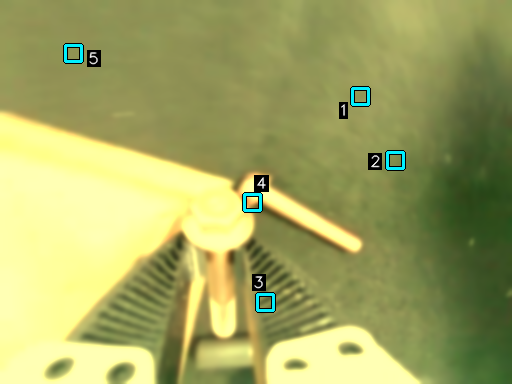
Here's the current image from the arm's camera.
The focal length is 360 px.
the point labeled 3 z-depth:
0.09m
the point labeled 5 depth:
0.20m
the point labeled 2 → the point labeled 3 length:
0.13m
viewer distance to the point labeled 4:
0.21m
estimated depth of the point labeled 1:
0.19m
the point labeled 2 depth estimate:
0.19m
